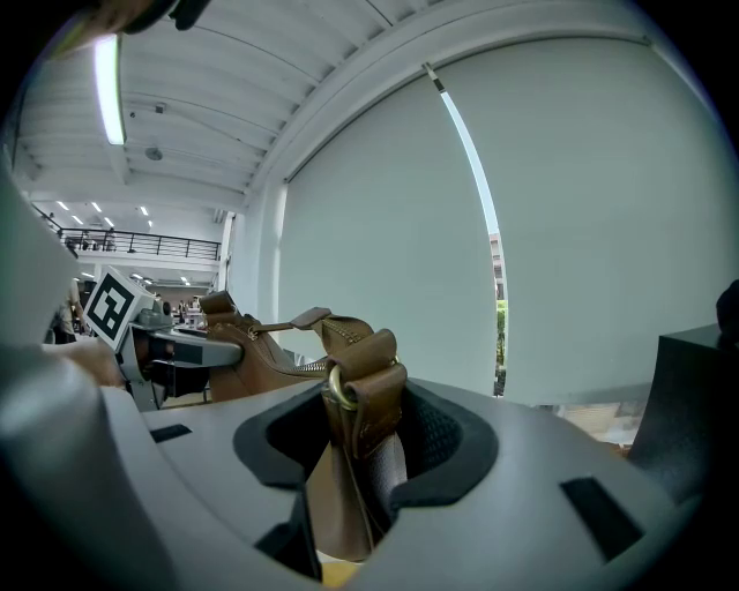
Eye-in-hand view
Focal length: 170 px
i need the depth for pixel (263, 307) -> I'd say 147.8 centimeters.
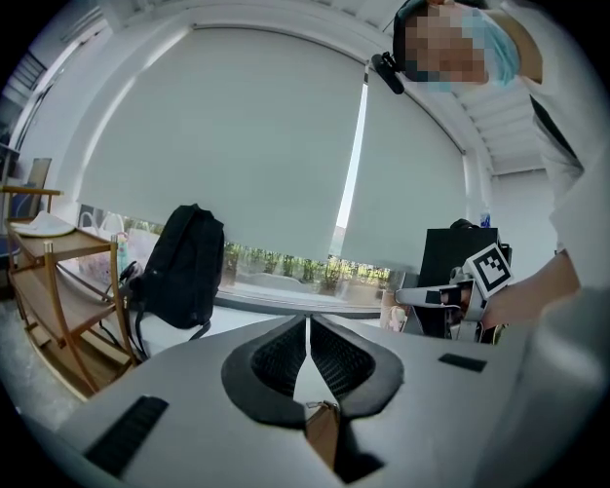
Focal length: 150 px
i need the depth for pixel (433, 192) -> I'd say 97.3 centimeters.
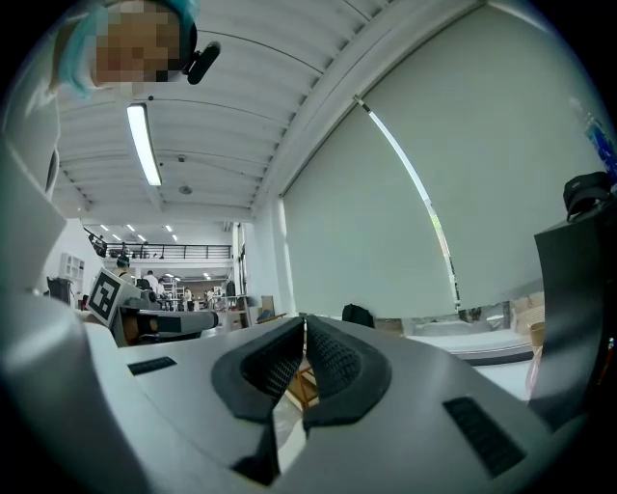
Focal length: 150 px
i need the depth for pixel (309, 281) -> I'd say 159.7 centimeters.
